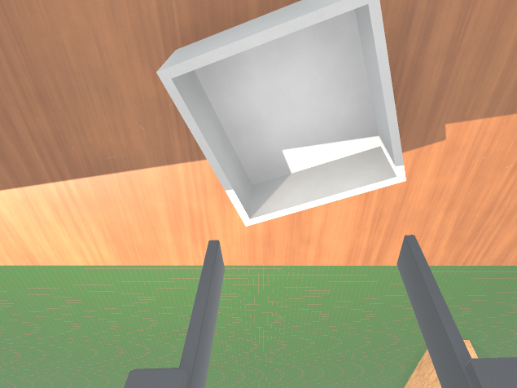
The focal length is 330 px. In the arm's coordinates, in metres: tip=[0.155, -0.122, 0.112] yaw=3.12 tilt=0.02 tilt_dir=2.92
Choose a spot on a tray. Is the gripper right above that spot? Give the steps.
Tray: pixel (292, 106)
Where the gripper would land: (294, 114)
Error right in the picture ~ -0.001 m
Error up in the picture ~ 0.006 m
Picture right, in the arm's axes = (cos(yaw), sin(yaw)) = (cos(3.12), sin(3.12)) = (-1.000, 0.022)
Picture up, in the arm's axes = (-sin(yaw), cos(yaw)) = (-0.022, -1.000)
Move = error right * picture right + error up * picture up = -0.001 * (-1.000, 0.022) + 0.006 * (-0.022, -1.000) = (0.001, -0.006) m
Target = tip + move = (0.155, -0.122) + (0.001, -0.006) = (0.156, -0.128) m
Length of the move = sqrt(0.001**2 + (-0.006)**2) = 0.006 m
Lined up (within 0.02 m)? 0.006 < 0.02, so yes
